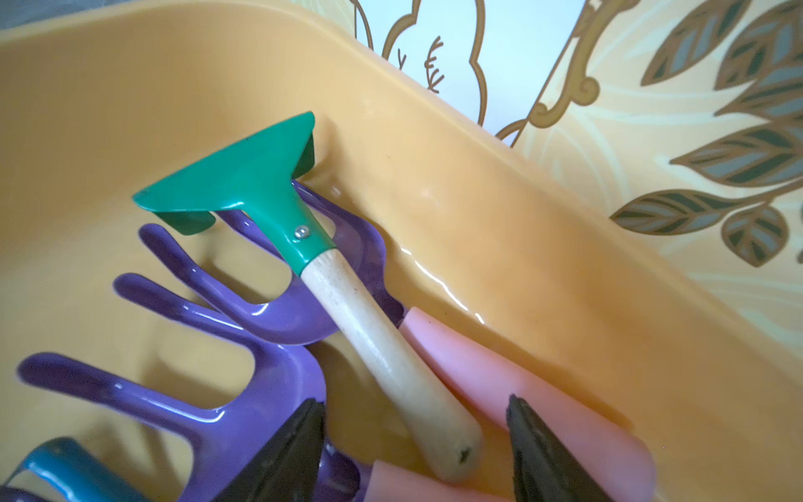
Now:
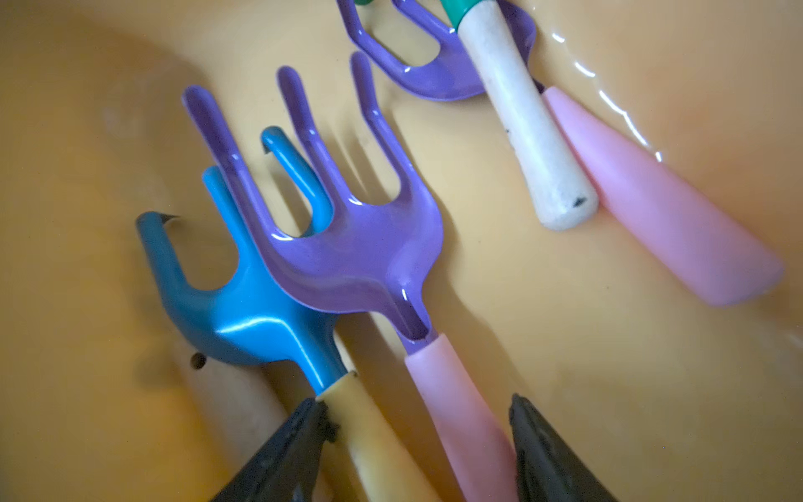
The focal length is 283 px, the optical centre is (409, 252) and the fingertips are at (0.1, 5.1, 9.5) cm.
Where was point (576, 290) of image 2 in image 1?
out of view
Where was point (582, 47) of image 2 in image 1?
[428, 261]
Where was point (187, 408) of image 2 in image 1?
out of view
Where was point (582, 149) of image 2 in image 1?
[453, 372]
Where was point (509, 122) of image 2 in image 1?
[372, 367]
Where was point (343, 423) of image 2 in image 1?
out of view
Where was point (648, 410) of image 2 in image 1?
out of view
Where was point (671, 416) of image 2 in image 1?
out of view
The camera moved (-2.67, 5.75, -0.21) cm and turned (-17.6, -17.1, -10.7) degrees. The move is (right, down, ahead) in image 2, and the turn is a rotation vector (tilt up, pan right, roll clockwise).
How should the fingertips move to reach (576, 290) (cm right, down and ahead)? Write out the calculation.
Same point in image 1: out of view, so can't triangulate
Estimated depth ≈ 11.9 cm
Right of the camera = (x - centre x) · depth / focal length = (576 - 409) · 11.9 / 283 = 7.0 cm
Down from the camera = (y - centre y) · depth / focal length = (290 - 252) · 11.9 / 283 = 1.6 cm
From the fingertips = (right, down, depth) - fingertips = (7.0, 1.6, 11.9) - (0.1, 5.1, 9.5) = (6.9, -3.5, 2.4) cm
Between the fingers? no
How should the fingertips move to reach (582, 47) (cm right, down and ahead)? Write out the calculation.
Same point in image 1: (428, 261)
Lens distortion: small, but non-square pixels can throw off triangulation
Estimated depth ≈ 13.7 cm
Right of the camera ≈ 8.4 cm
Down from the camera ≈ -9.3 cm
From the fingertips = (right, down, depth) - fingertips = (8.4, -9.3, 13.7) - (0.1, 5.1, 9.5) = (8.3, -14.4, 4.2) cm
Between the fingers? no
